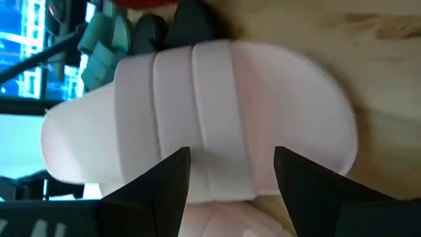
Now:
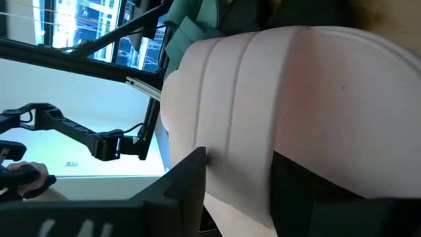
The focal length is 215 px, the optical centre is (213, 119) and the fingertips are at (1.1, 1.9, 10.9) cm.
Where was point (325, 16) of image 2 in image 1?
[203, 32]
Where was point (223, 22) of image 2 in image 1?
[133, 45]
